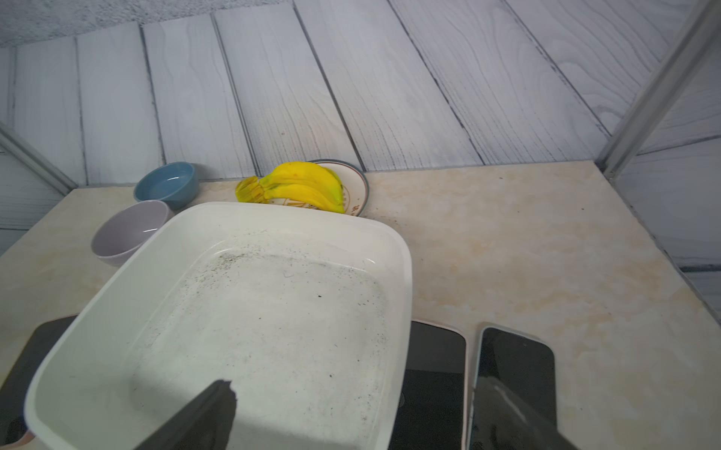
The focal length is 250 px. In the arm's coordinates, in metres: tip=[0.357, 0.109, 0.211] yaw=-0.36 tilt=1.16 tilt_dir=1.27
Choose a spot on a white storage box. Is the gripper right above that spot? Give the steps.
White storage box: pixel (261, 296)
Spot straight below the gripper: (378, 421)
Offset right in the picture: about -0.158 m
Offset up in the picture: about 0.139 m
Picture right, in the arm's axes = (cos(yaw), sin(yaw)) = (cos(-0.36), sin(-0.36)) = (0.936, -0.352)
Picture up, in the arm's axes = (-sin(yaw), cos(yaw)) = (0.352, 0.936)
Move = offset right * picture right + offset up * picture up = -0.158 * (0.936, -0.352) + 0.139 * (0.352, 0.936) = (-0.099, 0.186) m
New position = tip + move = (0.357, 0.109) + (-0.099, 0.186) = (0.258, 0.295) m
Length of the move = sqrt((-0.099)^2 + 0.186^2) = 0.211 m
Lined up (within 0.02 m)? 0.211 >= 0.02, so no
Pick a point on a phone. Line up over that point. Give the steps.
Phone: pixel (516, 360)
Spot straight below the gripper: (378, 421)
Offset right in the picture: about 0.142 m
Offset up in the picture: about 0.056 m
Picture right, in the arm's axes = (cos(yaw), sin(yaw)) = (cos(-0.36), sin(-0.36)) = (0.936, -0.352)
Picture up, in the arm's axes = (-sin(yaw), cos(yaw)) = (0.352, 0.936)
Move = offset right * picture right + offset up * picture up = 0.142 * (0.936, -0.352) + 0.056 * (0.352, 0.936) = (0.153, 0.002) m
New position = tip + move = (0.357, 0.109) + (0.153, 0.002) = (0.510, 0.111) m
Length of the move = sqrt(0.153^2 + 0.002^2) = 0.153 m
Lined up already (within 0.02 m)? 0.153 >= 0.02, so no
